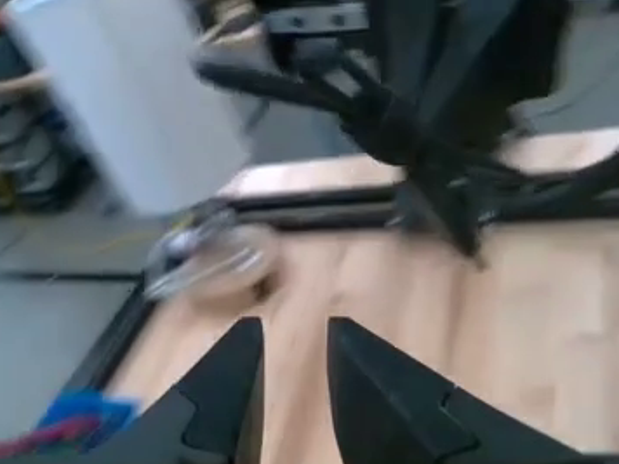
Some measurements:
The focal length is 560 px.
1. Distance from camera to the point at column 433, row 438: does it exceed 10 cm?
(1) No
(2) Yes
(1) No
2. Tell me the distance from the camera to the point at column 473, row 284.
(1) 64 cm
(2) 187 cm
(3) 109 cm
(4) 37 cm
(1) 64 cm
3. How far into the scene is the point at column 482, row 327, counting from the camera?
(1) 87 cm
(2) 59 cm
(2) 59 cm
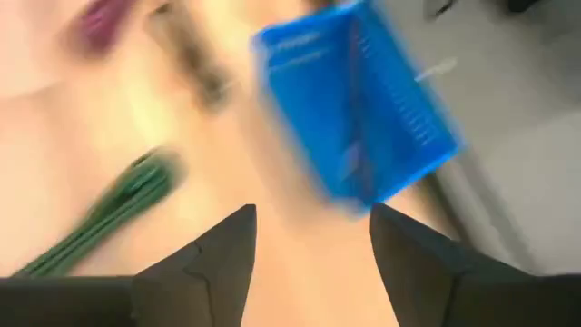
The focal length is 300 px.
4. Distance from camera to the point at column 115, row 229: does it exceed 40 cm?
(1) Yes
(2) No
(2) No
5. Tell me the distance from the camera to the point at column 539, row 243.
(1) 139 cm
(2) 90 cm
(1) 139 cm
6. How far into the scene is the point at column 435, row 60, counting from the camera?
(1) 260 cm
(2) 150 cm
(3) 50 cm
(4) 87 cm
(2) 150 cm
